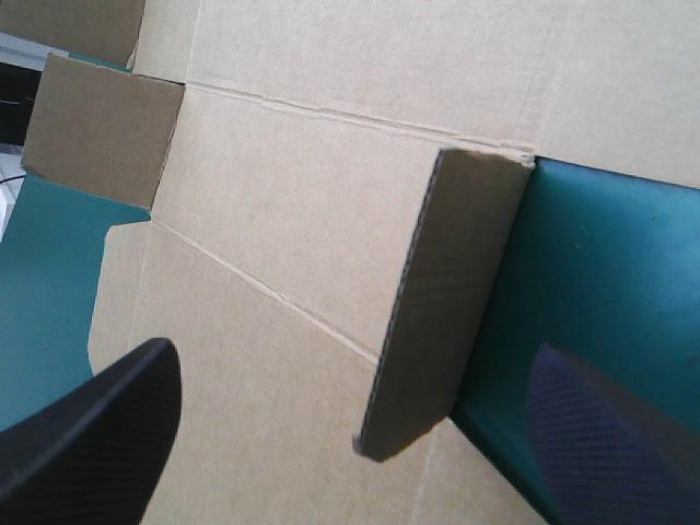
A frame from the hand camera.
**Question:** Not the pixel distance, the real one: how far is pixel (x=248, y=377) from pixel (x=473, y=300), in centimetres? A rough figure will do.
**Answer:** 17 cm

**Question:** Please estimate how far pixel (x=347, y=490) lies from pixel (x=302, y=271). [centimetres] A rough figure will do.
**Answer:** 11 cm

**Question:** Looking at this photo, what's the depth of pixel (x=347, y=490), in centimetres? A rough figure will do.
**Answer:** 25 cm

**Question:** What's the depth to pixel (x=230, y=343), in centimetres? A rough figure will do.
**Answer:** 33 cm

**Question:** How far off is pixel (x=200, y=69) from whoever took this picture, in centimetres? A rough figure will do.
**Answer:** 38 cm

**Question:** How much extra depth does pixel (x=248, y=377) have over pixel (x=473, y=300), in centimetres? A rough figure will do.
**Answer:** 12 cm

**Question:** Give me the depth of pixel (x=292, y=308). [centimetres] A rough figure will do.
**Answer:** 29 cm

